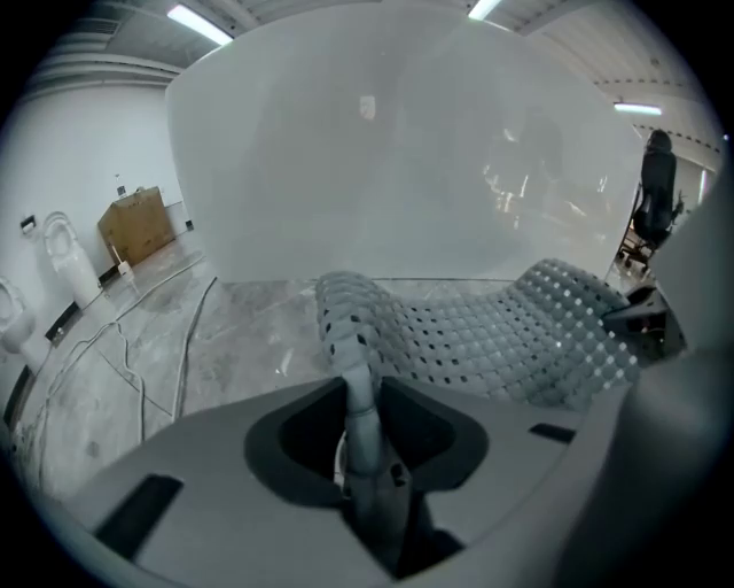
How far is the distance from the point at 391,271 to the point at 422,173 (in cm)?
20.9

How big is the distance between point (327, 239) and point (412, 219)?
0.178 m

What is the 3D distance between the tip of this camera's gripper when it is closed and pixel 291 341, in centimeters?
19.7

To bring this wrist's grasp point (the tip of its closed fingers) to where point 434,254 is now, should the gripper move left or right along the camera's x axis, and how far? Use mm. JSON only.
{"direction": "right", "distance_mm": 138}

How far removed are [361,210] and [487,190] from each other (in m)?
0.260

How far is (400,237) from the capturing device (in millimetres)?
342

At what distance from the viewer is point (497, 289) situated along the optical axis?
34.6 cm

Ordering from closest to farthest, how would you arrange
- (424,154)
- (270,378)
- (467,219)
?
(270,378) → (424,154) → (467,219)

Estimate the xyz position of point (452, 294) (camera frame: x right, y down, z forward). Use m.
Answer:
(0.179, 0.002, 0.339)

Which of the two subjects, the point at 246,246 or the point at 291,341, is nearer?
the point at 291,341

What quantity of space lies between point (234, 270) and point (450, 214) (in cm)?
53.5

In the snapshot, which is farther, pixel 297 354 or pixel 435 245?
pixel 435 245

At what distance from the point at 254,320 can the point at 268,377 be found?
0.135 metres

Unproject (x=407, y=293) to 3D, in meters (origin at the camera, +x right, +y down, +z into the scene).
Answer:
(0.084, 0.000, 0.349)

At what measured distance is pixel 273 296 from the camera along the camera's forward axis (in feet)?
1.160

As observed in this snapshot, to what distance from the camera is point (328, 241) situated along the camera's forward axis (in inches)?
13.87

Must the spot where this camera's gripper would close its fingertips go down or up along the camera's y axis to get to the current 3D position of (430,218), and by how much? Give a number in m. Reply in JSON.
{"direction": "up", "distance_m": 0.203}

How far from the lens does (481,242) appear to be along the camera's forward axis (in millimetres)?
334

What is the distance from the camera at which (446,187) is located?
11.08 inches

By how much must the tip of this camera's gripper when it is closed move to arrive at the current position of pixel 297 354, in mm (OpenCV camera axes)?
(-111, 37, 129)

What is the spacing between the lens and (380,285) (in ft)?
1.229

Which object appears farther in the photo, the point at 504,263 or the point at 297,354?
the point at 504,263

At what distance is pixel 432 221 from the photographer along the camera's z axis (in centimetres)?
31.9

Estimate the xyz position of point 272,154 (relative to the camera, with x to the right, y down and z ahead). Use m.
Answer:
(-0.178, -0.262, 0.249)

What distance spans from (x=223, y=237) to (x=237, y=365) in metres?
0.315

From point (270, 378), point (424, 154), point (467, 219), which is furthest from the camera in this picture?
point (467, 219)

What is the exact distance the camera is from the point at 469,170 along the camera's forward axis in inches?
10.16
